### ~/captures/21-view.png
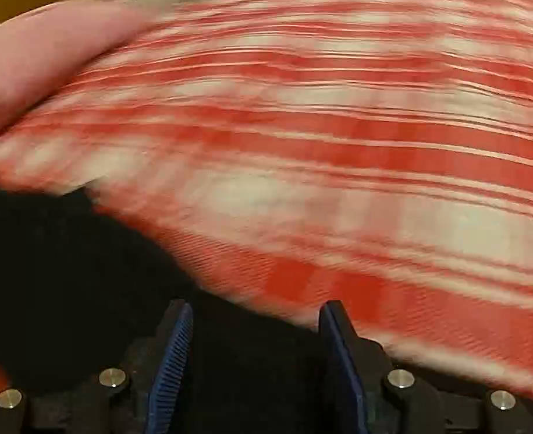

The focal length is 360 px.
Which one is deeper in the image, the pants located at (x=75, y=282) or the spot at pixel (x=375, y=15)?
the spot at pixel (x=375, y=15)
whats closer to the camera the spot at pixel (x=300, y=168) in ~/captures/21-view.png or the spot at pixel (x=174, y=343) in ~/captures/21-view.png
the spot at pixel (x=174, y=343) in ~/captures/21-view.png
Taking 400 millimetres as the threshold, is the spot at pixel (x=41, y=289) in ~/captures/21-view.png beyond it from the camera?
nope
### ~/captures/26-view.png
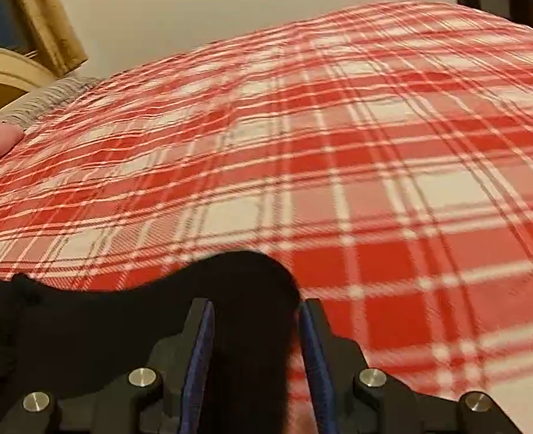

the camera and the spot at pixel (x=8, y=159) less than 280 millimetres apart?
nope
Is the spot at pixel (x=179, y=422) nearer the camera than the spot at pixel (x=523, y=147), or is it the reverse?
the spot at pixel (x=179, y=422)
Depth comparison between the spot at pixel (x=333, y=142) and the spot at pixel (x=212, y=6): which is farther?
the spot at pixel (x=212, y=6)
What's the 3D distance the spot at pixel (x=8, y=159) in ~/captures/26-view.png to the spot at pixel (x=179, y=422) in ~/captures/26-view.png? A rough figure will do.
885 millimetres
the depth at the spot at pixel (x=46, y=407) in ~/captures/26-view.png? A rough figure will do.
60 millimetres
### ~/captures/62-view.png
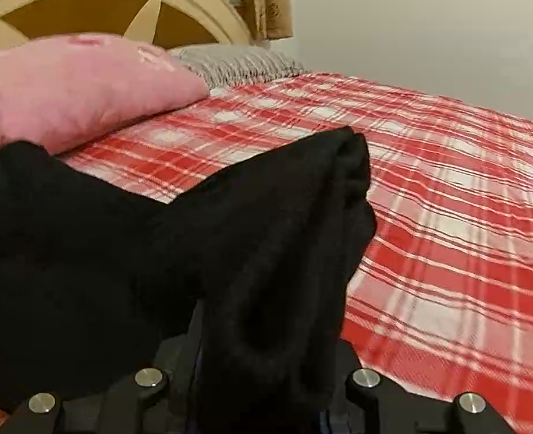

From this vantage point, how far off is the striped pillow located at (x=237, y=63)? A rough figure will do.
969 millimetres
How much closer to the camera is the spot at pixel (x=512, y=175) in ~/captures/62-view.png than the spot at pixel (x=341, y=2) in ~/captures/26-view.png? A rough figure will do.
1050 millimetres
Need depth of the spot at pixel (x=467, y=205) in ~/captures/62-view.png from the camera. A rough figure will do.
381 millimetres
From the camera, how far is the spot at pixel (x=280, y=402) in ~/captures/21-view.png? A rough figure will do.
119 millimetres
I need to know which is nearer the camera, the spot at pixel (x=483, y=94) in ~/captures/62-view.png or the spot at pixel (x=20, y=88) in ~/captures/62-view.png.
the spot at pixel (x=20, y=88) in ~/captures/62-view.png
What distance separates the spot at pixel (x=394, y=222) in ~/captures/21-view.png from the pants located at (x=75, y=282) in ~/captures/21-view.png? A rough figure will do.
182 millimetres
